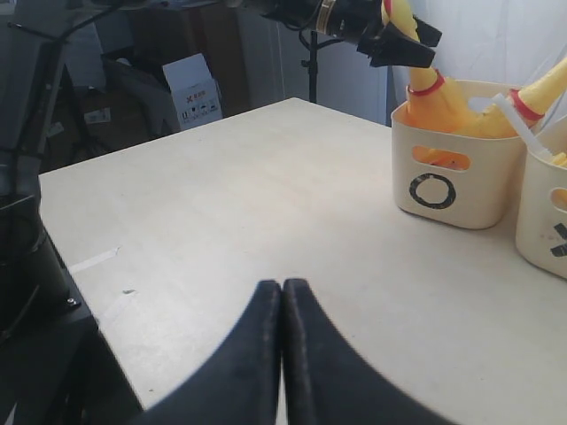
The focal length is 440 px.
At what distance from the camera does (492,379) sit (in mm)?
411

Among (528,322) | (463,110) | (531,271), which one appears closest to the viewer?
(528,322)

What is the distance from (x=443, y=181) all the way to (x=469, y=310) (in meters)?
0.185

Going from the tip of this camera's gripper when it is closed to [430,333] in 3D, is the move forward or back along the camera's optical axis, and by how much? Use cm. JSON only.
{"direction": "forward", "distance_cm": 34.3}

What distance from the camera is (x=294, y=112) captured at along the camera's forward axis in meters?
1.112

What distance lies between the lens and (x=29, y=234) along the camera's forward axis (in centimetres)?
45.8

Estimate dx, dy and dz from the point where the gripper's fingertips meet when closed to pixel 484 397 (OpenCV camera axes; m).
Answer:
(0.182, 0.150, 0.276)

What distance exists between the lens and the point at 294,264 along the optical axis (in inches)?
22.86

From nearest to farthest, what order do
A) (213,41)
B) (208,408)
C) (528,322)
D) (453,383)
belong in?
(208,408) → (453,383) → (528,322) → (213,41)

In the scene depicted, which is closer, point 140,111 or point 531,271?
point 531,271

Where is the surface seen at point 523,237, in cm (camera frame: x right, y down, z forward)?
(29.6, 5.3, 54.1)

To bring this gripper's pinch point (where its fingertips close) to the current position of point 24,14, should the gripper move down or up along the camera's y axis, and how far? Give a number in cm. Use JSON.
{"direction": "up", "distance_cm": 19.6}

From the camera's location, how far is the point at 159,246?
25.31 inches

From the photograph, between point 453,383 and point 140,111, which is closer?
point 453,383

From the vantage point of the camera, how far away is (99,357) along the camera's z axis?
19.07 inches

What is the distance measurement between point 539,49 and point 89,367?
2.910 ft

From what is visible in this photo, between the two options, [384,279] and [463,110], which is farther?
[463,110]

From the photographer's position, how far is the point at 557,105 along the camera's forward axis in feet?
2.194

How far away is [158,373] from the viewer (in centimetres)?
44.8

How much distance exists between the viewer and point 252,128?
1032 millimetres

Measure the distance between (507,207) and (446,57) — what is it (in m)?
0.534

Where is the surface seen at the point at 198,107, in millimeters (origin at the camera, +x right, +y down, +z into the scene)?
(-354, -369, 1855)

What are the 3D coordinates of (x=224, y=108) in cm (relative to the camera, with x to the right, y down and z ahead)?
(-27.5, -41.0, 208.5)

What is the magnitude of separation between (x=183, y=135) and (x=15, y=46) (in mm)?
624

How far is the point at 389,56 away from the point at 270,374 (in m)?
0.474

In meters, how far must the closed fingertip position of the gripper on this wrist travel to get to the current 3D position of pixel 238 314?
0.406

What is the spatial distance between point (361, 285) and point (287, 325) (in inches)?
18.08
